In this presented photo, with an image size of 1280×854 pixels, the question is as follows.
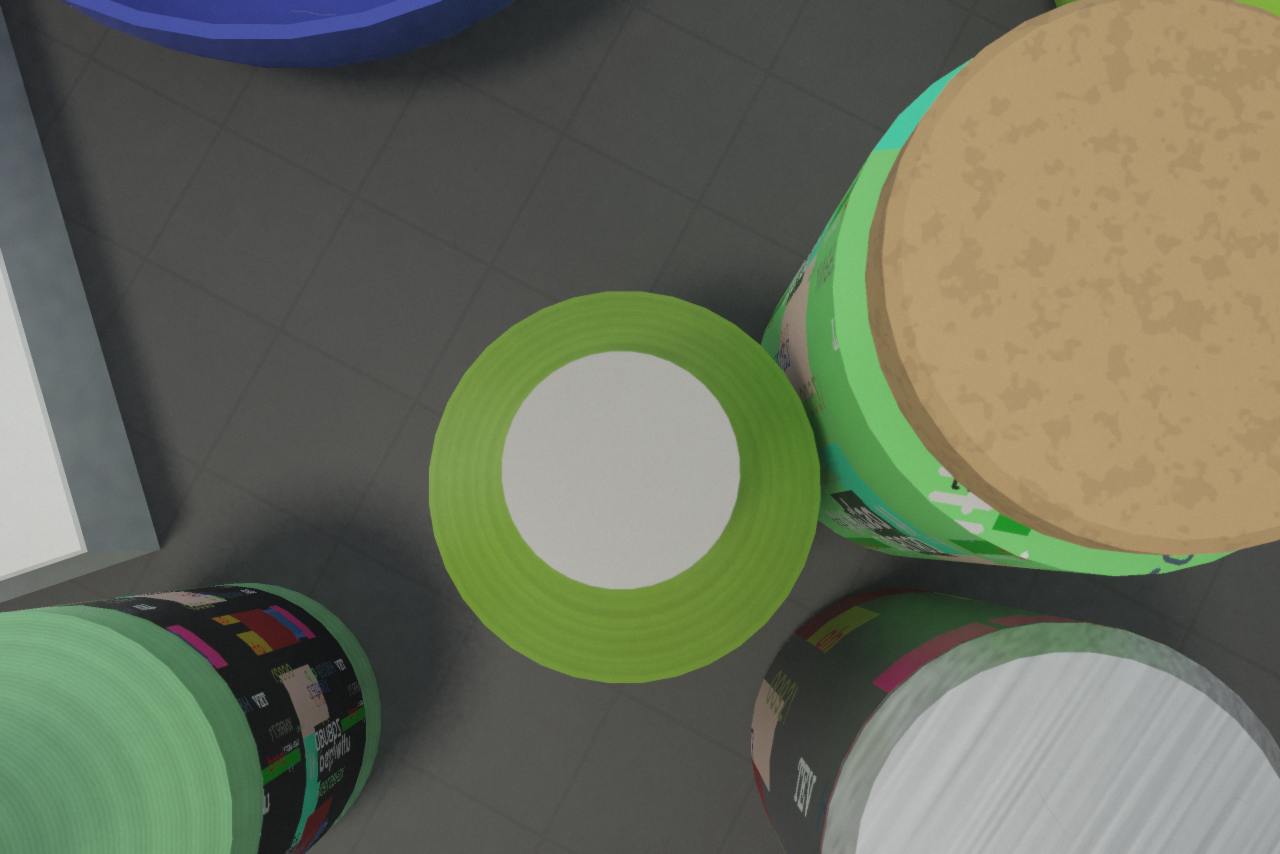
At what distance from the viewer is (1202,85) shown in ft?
0.472

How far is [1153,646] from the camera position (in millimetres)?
164

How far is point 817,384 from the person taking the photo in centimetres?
18.4

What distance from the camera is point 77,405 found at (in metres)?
0.253

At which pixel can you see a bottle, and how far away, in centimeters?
(624,487), 13.7 centimeters

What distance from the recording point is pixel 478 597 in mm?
173

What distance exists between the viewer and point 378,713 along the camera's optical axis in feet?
0.871

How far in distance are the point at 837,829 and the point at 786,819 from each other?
4.1cm

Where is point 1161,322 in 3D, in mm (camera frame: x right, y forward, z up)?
(67, 141, 13)

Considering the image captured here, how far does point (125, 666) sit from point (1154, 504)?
0.150 meters

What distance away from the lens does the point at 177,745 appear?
166mm

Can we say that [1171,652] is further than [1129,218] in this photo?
Yes

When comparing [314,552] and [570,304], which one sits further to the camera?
[314,552]

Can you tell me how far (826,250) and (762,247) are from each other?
107 mm

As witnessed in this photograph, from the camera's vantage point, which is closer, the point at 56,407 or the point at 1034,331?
the point at 1034,331

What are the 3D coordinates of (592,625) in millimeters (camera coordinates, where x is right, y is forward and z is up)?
(-7, 163, -30)

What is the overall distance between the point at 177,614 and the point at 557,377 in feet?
0.338

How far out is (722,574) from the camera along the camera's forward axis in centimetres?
16.1
